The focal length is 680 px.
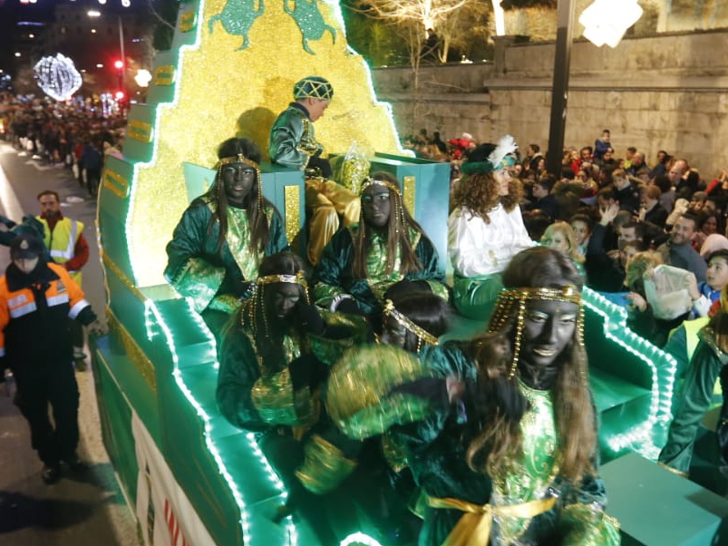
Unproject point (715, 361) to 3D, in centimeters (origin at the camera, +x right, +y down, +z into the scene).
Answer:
(188, 47, 356)

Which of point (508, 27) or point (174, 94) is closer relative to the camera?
point (174, 94)

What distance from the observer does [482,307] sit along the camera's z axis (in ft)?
16.8

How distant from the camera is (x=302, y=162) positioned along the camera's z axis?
5166 mm

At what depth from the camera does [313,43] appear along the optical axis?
19.9 ft

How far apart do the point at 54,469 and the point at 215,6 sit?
3.97 meters

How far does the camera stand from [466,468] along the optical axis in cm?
226

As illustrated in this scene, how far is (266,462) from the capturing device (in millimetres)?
3315

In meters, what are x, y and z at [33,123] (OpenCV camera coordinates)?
(-14.71, -6.66, 31.43)

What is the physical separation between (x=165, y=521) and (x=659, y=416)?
3.13 meters

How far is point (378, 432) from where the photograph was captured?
2137 millimetres

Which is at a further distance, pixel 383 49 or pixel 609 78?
pixel 383 49

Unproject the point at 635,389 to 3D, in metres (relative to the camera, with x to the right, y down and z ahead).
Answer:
(1.73, 0.74, 4.25)

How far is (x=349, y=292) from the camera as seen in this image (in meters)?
4.39

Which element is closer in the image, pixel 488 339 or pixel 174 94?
pixel 488 339

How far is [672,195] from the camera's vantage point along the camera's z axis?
9.52 metres

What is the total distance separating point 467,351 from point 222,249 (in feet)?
8.28

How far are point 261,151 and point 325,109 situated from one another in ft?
2.15

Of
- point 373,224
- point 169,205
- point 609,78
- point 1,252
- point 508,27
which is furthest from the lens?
point 508,27

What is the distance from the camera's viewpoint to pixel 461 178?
577 cm

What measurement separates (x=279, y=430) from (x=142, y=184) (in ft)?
8.48

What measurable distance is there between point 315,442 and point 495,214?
3.50 meters

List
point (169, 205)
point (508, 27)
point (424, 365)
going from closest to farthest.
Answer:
point (424, 365) → point (169, 205) → point (508, 27)
